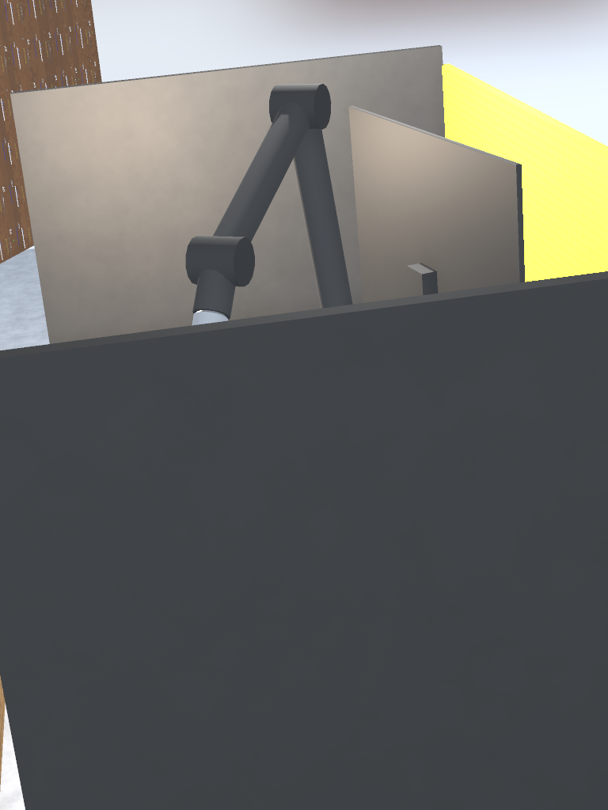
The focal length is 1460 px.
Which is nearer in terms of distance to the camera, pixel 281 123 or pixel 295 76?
pixel 281 123

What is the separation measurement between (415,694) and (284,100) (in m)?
0.913

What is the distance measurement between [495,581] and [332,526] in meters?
0.162

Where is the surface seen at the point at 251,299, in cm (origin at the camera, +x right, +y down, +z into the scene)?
(-10.7, -21.6, 296.9)

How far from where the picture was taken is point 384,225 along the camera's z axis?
2367 mm

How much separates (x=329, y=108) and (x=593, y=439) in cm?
85.3

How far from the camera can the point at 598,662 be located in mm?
1355

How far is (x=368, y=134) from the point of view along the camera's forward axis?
7.714 ft

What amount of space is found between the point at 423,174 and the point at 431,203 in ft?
0.152

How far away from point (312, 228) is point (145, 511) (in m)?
0.894

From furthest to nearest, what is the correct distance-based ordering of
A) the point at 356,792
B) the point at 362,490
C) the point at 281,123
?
the point at 281,123 → the point at 356,792 → the point at 362,490

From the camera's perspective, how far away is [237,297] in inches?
116.65

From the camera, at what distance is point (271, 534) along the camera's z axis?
1255mm

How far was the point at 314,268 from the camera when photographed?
2089 millimetres

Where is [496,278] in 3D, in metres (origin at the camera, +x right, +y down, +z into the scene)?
(0.268, -0.176, 2.021)

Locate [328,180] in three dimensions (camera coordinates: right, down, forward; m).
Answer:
(0.033, -0.310, 2.012)

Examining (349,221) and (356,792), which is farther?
(349,221)

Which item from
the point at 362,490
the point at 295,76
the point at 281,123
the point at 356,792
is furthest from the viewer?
the point at 295,76

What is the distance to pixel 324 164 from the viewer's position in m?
1.998

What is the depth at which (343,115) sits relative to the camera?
2.867m

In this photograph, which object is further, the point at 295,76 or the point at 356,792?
the point at 295,76

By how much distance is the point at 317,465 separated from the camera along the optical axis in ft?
4.064

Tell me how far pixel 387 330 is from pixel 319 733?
1.276 feet
